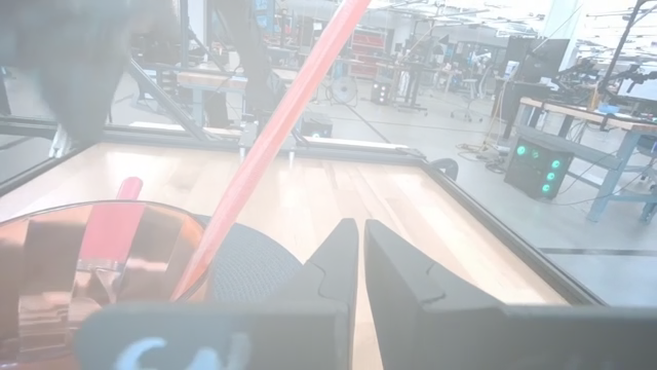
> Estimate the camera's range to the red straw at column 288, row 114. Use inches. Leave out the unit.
3.7
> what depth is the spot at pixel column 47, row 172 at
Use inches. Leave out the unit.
21.6
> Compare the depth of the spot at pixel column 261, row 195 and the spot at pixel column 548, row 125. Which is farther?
spot at pixel column 548, row 125
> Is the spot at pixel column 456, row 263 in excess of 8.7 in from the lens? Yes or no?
yes
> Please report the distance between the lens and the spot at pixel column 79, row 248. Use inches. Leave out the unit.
5.5
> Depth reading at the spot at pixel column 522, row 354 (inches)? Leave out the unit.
1.4
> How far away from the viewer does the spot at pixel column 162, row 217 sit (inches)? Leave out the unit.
6.1
